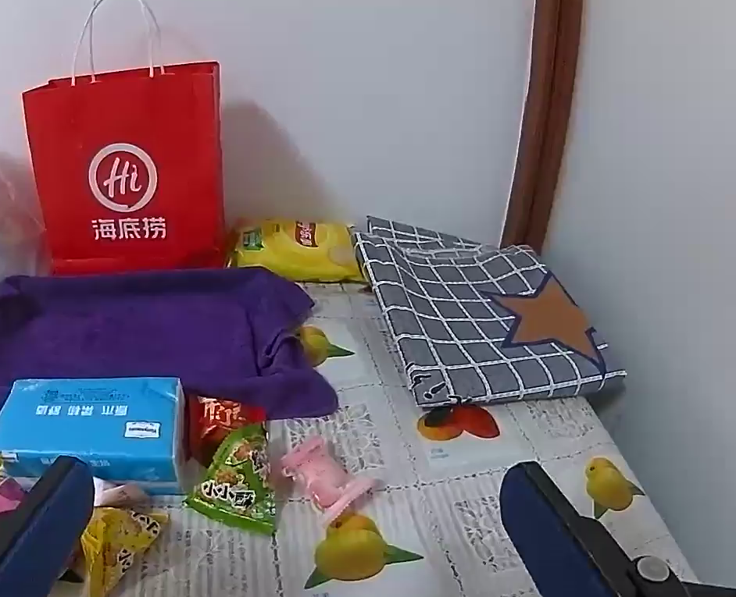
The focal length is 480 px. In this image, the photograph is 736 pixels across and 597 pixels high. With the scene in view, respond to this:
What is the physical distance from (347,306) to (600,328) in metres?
0.351

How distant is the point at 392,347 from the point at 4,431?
40.2 centimetres

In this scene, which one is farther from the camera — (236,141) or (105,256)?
(236,141)

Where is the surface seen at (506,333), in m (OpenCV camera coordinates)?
(0.164, 0.039, 0.549)

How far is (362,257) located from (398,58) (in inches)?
11.59

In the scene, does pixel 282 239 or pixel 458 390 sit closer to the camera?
pixel 458 390

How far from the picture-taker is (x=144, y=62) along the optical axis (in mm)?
532

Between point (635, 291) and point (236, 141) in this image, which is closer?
point (635, 291)

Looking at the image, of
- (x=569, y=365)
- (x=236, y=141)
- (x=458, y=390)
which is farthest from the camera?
(x=236, y=141)

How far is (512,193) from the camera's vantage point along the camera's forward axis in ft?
2.493

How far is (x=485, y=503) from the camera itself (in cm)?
36.7

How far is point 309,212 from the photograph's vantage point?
704 mm

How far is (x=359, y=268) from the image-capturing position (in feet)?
2.081

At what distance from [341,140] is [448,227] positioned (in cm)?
22.9

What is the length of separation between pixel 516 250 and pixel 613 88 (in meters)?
0.286

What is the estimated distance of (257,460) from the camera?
1.070 feet

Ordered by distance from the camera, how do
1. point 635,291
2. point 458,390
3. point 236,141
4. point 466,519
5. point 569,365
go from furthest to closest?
1. point 236,141
2. point 635,291
3. point 569,365
4. point 458,390
5. point 466,519

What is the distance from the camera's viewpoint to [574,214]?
26.28 inches

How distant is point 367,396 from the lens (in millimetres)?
459

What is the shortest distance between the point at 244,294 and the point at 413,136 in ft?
1.129

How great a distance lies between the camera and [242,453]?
0.323 m

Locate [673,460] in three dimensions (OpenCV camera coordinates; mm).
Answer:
(363, 177, 454)

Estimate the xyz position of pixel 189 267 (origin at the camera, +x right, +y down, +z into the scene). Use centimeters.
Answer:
(-21.8, -4.0, 56.1)
